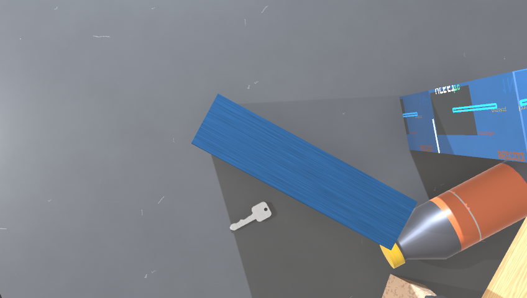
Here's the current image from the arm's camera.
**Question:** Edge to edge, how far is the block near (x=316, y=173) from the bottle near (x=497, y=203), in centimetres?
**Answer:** 3.6

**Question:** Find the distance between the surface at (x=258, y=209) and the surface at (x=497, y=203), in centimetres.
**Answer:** 24.8

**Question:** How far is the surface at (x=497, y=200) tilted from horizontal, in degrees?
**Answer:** 15

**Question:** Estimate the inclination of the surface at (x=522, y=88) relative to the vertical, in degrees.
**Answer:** 90

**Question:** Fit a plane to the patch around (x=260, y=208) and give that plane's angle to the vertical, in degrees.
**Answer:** 90

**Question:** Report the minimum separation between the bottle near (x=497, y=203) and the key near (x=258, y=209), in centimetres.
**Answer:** 12.2

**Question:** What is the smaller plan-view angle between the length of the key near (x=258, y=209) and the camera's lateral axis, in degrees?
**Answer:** 28

